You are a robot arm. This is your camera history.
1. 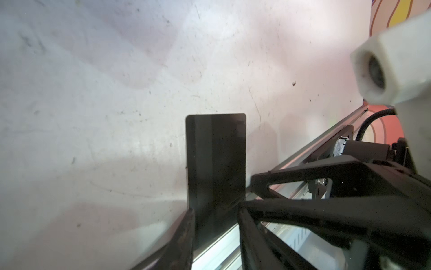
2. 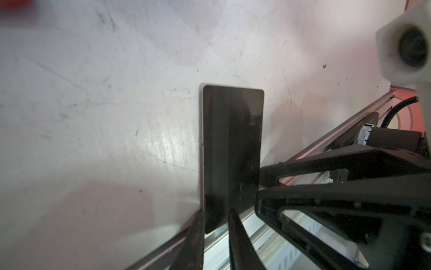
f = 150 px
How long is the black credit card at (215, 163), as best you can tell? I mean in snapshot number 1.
8.9 cm

